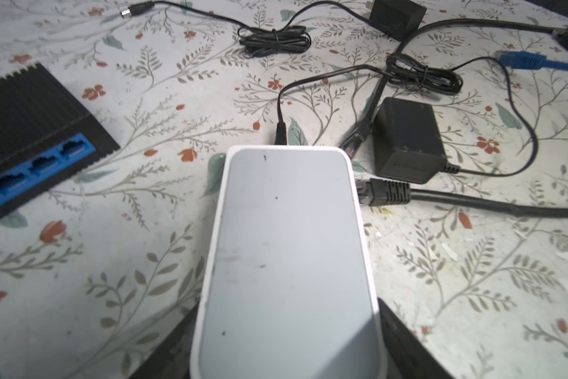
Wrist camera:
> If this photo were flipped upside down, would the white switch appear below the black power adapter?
No.
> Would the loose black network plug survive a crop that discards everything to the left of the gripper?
Yes.
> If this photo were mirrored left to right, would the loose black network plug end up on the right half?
No.
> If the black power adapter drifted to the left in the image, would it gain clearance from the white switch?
No.
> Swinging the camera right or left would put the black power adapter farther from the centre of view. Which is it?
Left.
